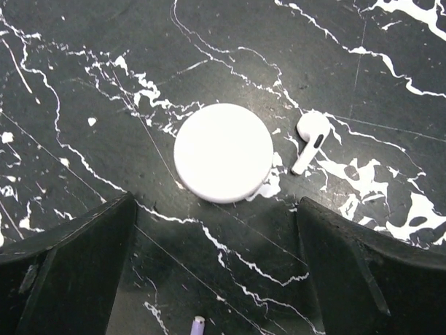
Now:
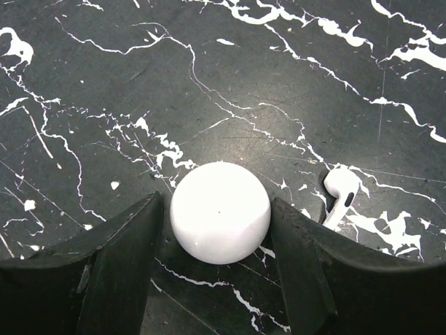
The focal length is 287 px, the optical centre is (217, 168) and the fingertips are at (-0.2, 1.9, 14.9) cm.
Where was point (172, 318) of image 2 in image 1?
[141, 251]
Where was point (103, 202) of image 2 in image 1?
[79, 137]
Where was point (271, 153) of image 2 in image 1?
[247, 96]
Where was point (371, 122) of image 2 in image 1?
[348, 71]
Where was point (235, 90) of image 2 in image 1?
[215, 33]
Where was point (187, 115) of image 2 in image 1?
[166, 56]
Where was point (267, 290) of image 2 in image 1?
[235, 228]
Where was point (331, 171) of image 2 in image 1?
[304, 115]
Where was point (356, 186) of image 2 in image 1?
[328, 131]
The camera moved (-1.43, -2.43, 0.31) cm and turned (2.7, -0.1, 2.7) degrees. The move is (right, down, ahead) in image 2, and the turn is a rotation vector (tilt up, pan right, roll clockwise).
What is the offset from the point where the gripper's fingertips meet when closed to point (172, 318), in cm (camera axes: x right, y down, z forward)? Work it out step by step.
Same point in image 1: (141, 251)
Lens distortion: small
With the camera's turn undone = (141, 251) rotated by (-2.7, 0.1, -2.7) degrees = (145, 269)
Shift in y = 269 − 318 = -49 px
Pixels from centre = 269 − 168 = 101 px
Depth = (focal length × move down − pixels from centre × move ahead) ÷ shift = (287 × (-2.43) − 101 × 0.31) ÷ (-49) = (-697.41 − 31.31) ÷ (-49) = -728.72 ÷ (-49) = 14.9 cm
Right of the camera = (x − centre x) × depth ÷ focal length = (172 − 217) × 14.9 ÷ 287 = -2.3 cm
Down from the camera = (y − centre y) × depth ÷ focal length = (318 − 168) × 14.9 ÷ 287 = 7.8 cm
Offset = (right, down, depth) − fingertips = (-2.3, 7.8, 14.9) − (-0.2, 1.9, 14.9) = (-2.1, 5.9, 0.0) cm
Between the fingers? no
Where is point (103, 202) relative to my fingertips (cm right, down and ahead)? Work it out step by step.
Same point in image 1: (79, 137)
Lens distortion: small
With the camera's turn undone = (79, 137) rotated by (-2.7, 0.1, -2.7) degrees = (79, 157)
Shift in y = 157 − 202 = -45 px
Pixels from centre = 157 − 168 = -11 px
Depth = (focal length × move down − pixels from centre × move ahead) ÷ shift = (287 × (-2.43) − (-11) × 0.31) ÷ (-45) = (-697.41 − (-3.41)) ÷ (-45) = -694 ÷ (-45) = 15.4 cm
Right of the camera = (x − centre x) × depth ÷ focal length = (103 − 217) × 15.4 ÷ 287 = -6.1 cm
Down from the camera = (y − centre y) × depth ÷ focal length = (202 − 168) × 15.4 ÷ 287 = 1.8 cm
Offset = (right, down, depth) − fingertips = (-6.1, 1.8, 15.4) − (-0.2, 1.9, 14.9) = (-5.9, -0.1, 0.5) cm
Between the fingers? no
